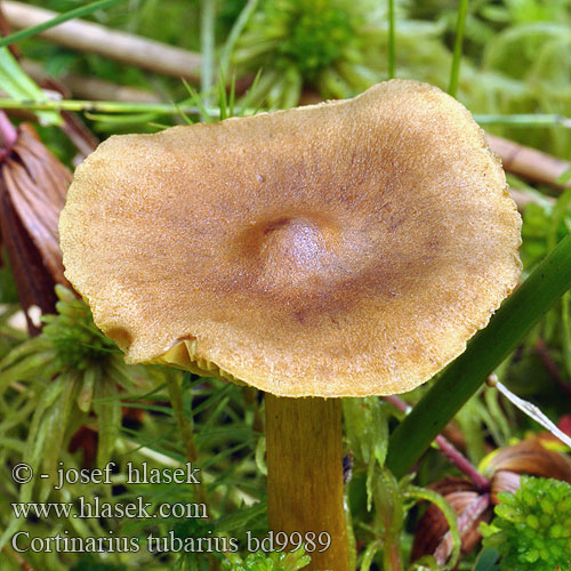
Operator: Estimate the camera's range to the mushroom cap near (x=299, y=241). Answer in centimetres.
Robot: I'd estimate 8.9cm.
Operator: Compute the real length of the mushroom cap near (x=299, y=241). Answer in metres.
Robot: Probably 0.039m.
